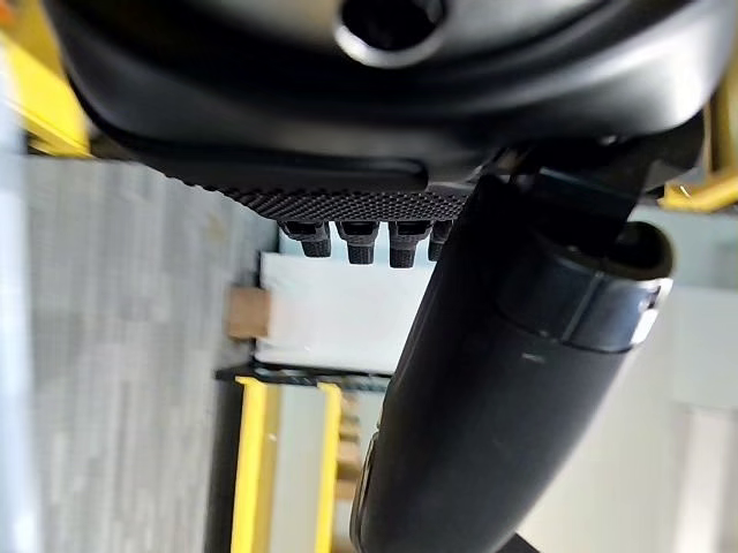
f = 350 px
The distance of the surface at column 691, row 143 from the surface at column 104, row 379 is about 127.5 cm.
The surface at column 483, row 478 sits 7.4 cm from the camera.
Measured from the camera, the surface at column 104, row 379 is 98.0 cm away.
When the surface at column 691, row 143 and the surface at column 106, row 265 are compared by distance to the camera, the closer is the surface at column 691, row 143.
From the lens, the surface at column 106, row 258 is about 95.9 cm away.
The distance from the surface at column 68, row 425 to the surface at column 106, row 265 is 41.9 cm.
As for the surface at column 68, row 425 and the surface at column 475, row 339, the farther away is the surface at column 68, row 425.
